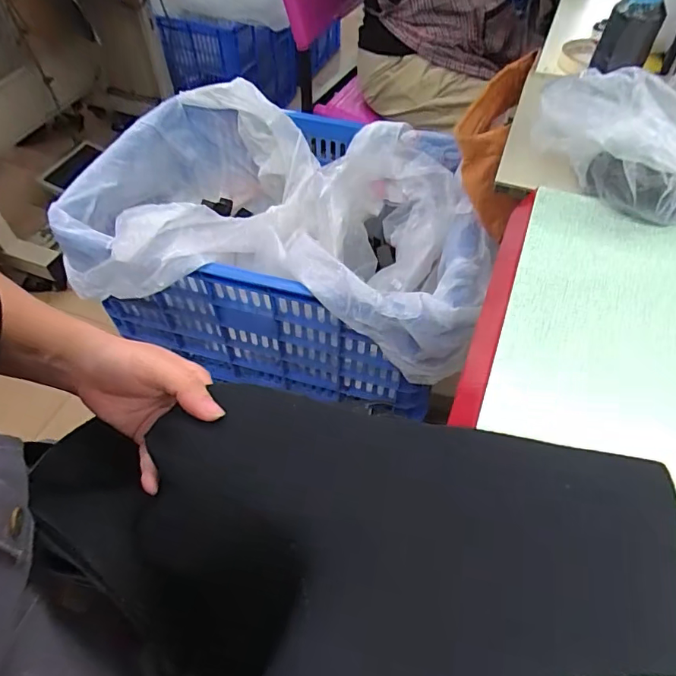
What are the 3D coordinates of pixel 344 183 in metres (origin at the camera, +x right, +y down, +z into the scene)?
(0.011, -0.265, 0.819)

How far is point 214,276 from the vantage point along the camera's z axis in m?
0.638

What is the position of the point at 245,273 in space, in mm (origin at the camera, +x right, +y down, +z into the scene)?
(-121, -84, 626)

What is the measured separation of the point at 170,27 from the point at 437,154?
113.2 cm

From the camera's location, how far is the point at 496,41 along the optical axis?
903 mm

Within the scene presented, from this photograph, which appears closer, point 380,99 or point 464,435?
point 464,435

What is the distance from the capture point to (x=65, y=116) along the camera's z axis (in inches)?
65.58

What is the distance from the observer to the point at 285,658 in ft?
0.705

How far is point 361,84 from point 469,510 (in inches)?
39.83

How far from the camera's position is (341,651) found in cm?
21.8

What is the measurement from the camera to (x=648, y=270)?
1.259ft

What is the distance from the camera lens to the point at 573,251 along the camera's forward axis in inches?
15.69

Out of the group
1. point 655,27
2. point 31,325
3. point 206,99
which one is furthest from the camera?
point 206,99

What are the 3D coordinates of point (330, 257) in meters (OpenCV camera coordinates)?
(-0.009, -0.100, 0.591)

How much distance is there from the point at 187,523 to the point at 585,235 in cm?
38.2

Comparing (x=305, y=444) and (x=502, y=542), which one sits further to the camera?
(x=305, y=444)

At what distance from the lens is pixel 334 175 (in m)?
0.735

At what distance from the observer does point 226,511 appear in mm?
284

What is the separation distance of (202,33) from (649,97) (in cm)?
147.6

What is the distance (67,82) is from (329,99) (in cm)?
117.8

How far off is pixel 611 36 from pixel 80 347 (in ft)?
1.864

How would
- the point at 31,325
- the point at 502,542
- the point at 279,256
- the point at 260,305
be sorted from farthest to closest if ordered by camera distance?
the point at 260,305 > the point at 279,256 > the point at 31,325 > the point at 502,542

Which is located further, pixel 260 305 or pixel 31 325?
pixel 260 305
